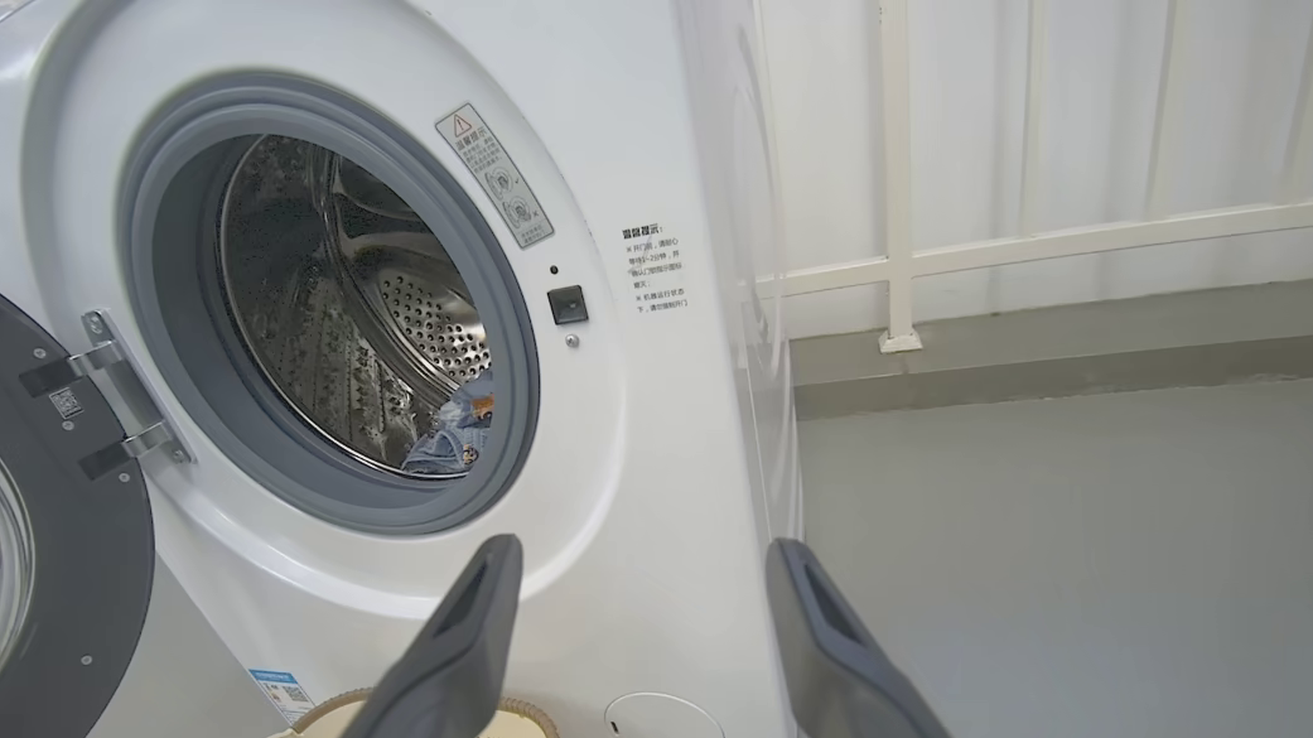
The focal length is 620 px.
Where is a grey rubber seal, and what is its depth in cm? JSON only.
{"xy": [236, 109], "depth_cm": 37.0}
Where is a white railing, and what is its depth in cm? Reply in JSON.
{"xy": [1289, 212], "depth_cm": 89.4}
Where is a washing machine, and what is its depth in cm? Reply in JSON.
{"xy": [365, 237], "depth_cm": 75.3}
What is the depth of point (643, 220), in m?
0.327
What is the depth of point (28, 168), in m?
0.422
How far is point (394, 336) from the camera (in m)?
0.729
